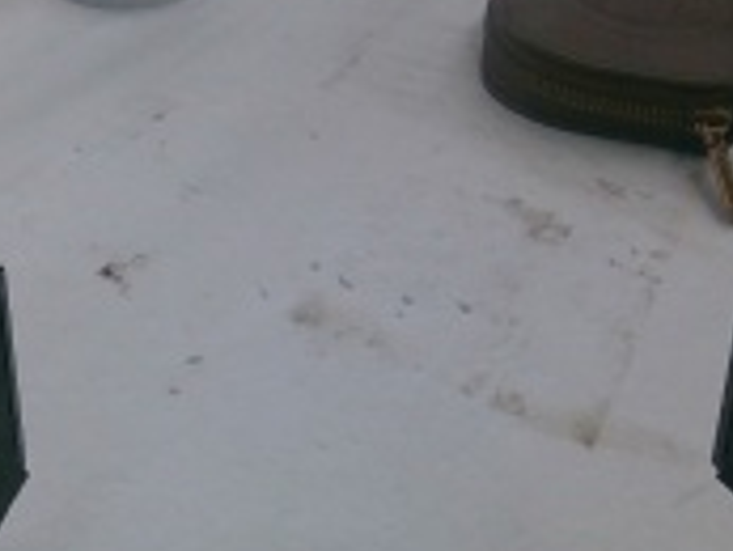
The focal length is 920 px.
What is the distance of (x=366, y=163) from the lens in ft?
0.903

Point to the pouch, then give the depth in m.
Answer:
(616, 36), 0.296 m

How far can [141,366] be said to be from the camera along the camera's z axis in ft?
0.665

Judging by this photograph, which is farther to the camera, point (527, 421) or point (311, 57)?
point (311, 57)

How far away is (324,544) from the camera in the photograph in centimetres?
17.3

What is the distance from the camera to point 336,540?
6.84 inches

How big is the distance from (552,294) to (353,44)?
0.141 m

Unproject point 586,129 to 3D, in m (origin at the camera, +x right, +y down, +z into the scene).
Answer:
(0.068, -0.045, 0.296)

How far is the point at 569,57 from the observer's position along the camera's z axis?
285mm

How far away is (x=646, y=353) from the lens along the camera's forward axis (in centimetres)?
22.3

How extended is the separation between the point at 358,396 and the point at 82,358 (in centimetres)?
6.3

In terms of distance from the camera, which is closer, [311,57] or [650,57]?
[650,57]

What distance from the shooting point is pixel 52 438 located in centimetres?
18.5

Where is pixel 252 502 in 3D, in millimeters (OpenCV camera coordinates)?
(-23, 45, 178)

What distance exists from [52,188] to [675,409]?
170mm

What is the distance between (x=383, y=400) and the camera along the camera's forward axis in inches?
8.00

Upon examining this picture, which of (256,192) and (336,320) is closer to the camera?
(336,320)

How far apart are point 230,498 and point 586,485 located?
0.238ft
